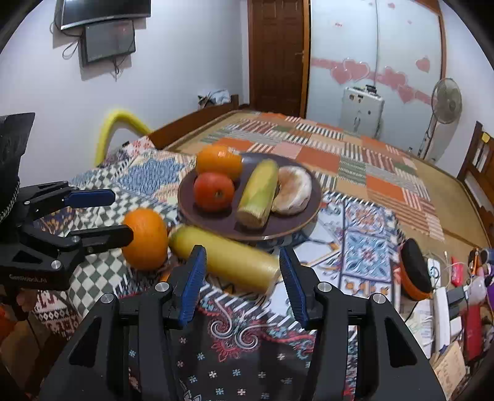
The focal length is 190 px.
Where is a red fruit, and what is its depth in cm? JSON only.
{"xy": [213, 188], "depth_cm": 21.0}
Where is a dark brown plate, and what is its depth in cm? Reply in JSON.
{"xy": [222, 223], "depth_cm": 21.8}
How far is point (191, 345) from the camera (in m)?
0.12
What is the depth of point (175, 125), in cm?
86.1
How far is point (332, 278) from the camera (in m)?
0.17
